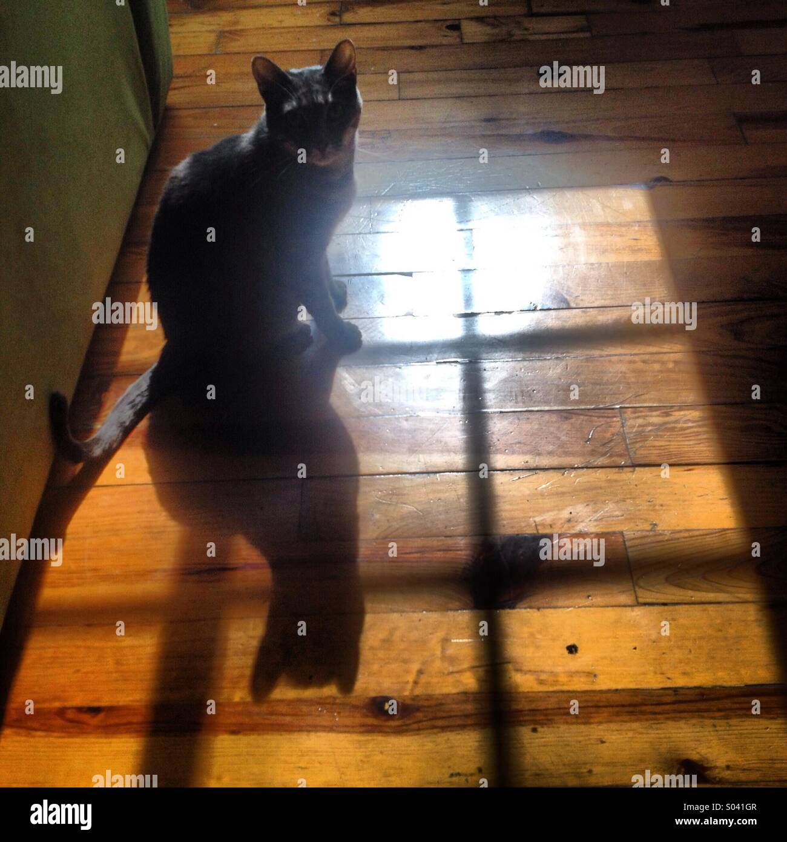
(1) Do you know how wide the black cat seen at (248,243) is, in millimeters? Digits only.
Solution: 261
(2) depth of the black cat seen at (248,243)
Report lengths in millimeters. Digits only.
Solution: 1044
